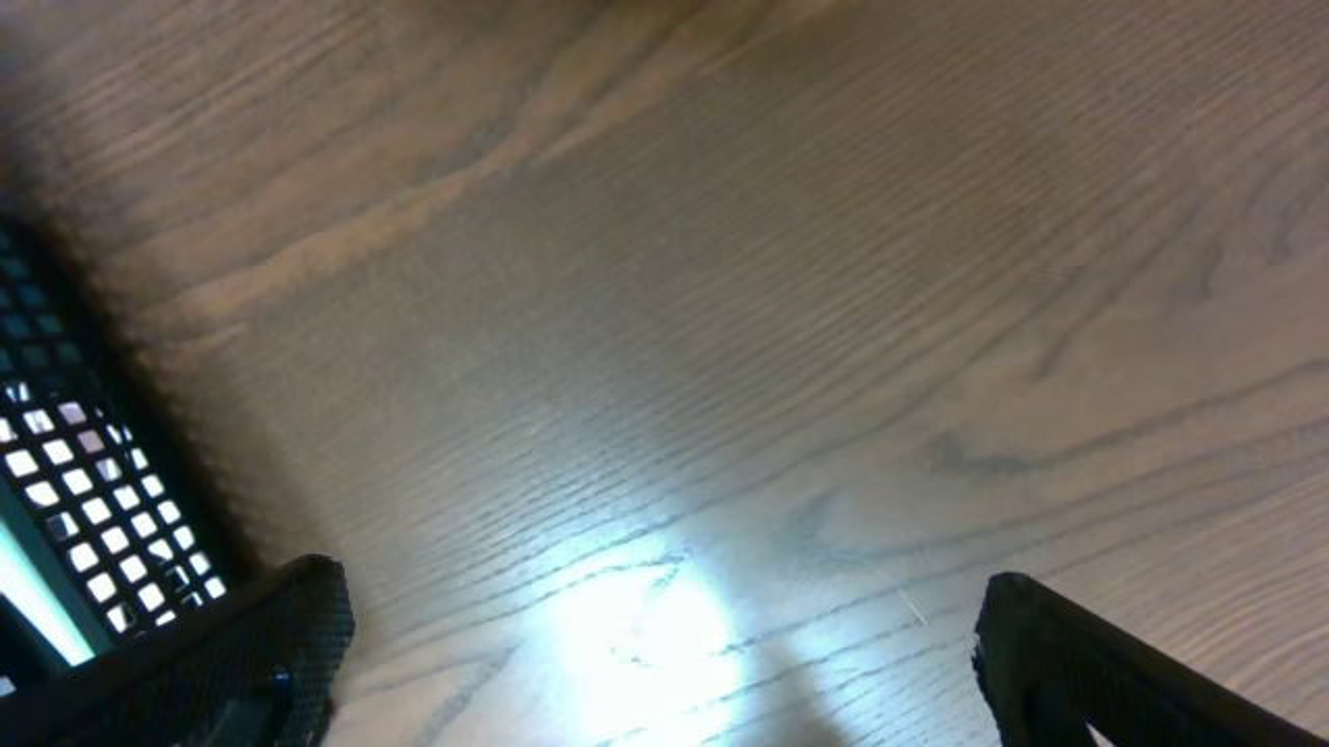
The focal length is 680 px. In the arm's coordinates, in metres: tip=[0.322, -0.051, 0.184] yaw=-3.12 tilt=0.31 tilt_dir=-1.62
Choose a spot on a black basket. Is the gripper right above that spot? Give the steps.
Black basket: at (117, 530)
Spot straight below the gripper: (651, 397)
Error right in the picture ≈ -0.195 m
Error up in the picture ≈ -0.041 m
Picture right, in the arm's axes = (cos(yaw), sin(yaw)) = (cos(-3.12), sin(-3.12)) = (-1.000, -0.022)
Picture up, in the arm's axes = (-sin(yaw), cos(yaw)) = (0.022, -1.000)
Move = error right × picture right + error up × picture up = -0.195 × (-1.000, -0.022) + (-0.041) × (0.022, -1.000) = (0.194, 0.045) m
Goal = tip + move = (0.322, -0.051) + (0.194, 0.045) = (0.516, -0.006) m
Distance to move = √(0.194² + 0.045²) = 0.199 m
Lined up (within 0.02 m)? 0.199 ≥ 0.02, so no
